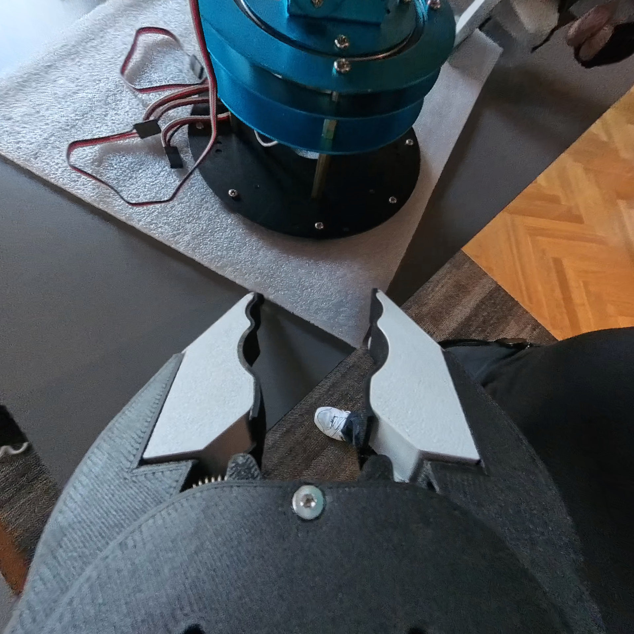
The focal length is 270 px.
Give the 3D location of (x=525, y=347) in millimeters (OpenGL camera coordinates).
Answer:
(249, -37, -318)

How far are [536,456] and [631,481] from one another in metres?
0.134

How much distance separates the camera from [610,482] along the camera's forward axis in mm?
137

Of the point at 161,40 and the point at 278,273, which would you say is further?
the point at 161,40

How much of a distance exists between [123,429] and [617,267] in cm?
248.3

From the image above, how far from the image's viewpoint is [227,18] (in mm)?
100

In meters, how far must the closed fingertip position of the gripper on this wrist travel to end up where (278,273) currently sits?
0.026

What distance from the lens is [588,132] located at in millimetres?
1998

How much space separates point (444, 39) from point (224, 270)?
0.150 metres

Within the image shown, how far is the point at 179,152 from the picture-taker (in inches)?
6.72

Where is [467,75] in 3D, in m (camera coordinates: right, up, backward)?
(0.141, 0.226, -0.249)

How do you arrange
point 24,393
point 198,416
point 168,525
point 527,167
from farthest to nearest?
point 527,167
point 24,393
point 198,416
point 168,525

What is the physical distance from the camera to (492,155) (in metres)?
0.224

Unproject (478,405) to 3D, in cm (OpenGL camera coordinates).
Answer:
(4.4, -2.4, -7.3)

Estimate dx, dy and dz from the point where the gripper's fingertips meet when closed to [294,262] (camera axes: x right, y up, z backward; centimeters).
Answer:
(-1.4, 1.9, -1.1)

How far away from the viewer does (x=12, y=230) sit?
14.6 cm

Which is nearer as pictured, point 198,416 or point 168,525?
point 168,525

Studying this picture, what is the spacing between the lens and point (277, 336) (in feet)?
0.499

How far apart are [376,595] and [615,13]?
1.304 ft

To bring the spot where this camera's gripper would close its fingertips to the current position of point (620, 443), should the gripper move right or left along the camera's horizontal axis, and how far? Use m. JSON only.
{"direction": "right", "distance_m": 0.157}

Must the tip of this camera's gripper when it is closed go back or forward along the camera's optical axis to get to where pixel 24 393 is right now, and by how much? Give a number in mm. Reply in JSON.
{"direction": "back", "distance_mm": 27}

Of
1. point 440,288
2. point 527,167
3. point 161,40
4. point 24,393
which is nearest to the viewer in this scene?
point 24,393

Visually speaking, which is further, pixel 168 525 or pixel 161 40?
pixel 161 40

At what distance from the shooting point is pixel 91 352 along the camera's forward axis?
0.135 m

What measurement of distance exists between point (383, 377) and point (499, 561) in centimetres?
4.5

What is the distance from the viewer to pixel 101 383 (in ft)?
0.433

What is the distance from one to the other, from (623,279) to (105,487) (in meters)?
2.477
